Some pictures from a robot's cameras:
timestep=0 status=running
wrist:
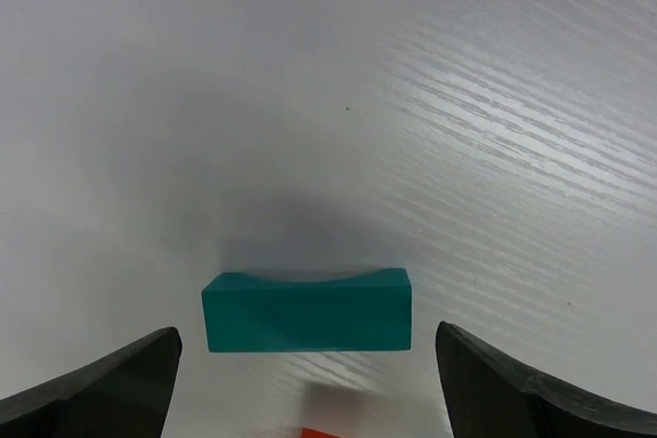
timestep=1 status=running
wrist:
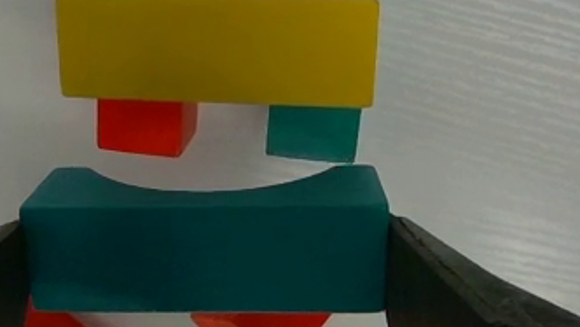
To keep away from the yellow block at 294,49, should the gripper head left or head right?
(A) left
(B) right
A

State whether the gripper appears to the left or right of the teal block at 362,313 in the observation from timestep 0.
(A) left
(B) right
A

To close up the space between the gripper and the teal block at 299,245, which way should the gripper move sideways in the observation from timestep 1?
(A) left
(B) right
B

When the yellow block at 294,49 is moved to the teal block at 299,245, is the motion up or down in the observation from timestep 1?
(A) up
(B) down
B

